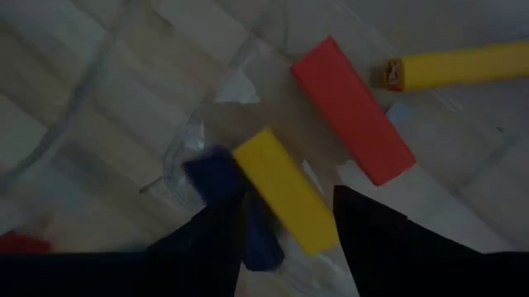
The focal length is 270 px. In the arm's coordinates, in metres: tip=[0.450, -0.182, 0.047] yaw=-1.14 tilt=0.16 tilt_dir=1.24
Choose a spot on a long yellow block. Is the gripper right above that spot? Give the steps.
Long yellow block: at (293, 198)
Going straight down, the gripper lands at: (294, 170)
Error right in the image ≈ 0.001 m
Error up in the image ≈ -0.016 m
Image right, in the arm's axes = (cos(yaw), sin(yaw)) = (cos(-1.14), sin(-1.14)) = (0.418, -0.909)
Image up, in the arm's axes = (-sin(yaw), cos(yaw)) = (0.909, 0.418)
Move = error right × image right + error up × image up = 0.001 × (0.418, -0.909) + (-0.016) × (0.909, 0.418) = (-0.014, -0.008) m
Target = tip + move = (0.450, -0.182) + (-0.014, -0.008) = (0.436, -0.190) m
Length of the move = √((-0.014)² + (-0.008)²) = 0.016 m
Lined up (within 0.02 m)? 0.016 < 0.02, so yes
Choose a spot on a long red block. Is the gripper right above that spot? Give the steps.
Long red block: at (335, 87)
Going straight down, the gripper lands at: (294, 170)
Error right in the image ≈ 0.018 m
Error up in the image ≈ 0.042 m
Image right, in the arm's axes = (cos(yaw), sin(yaw)) = (cos(-1.14), sin(-1.14)) = (0.418, -0.909)
Image up, in the arm's axes = (-sin(yaw), cos(yaw)) = (0.909, 0.418)
Move = error right × image right + error up × image up = 0.018 × (0.418, -0.909) + 0.042 × (0.909, 0.418) = (0.046, 0.001) m
Target = tip + move = (0.450, -0.182) + (0.046, 0.001) = (0.496, -0.181) m
Length of the move = √(0.046² + 0.001²) = 0.046 m
Lined up (within 0.02 m)? 0.046 ≥ 0.02, so no
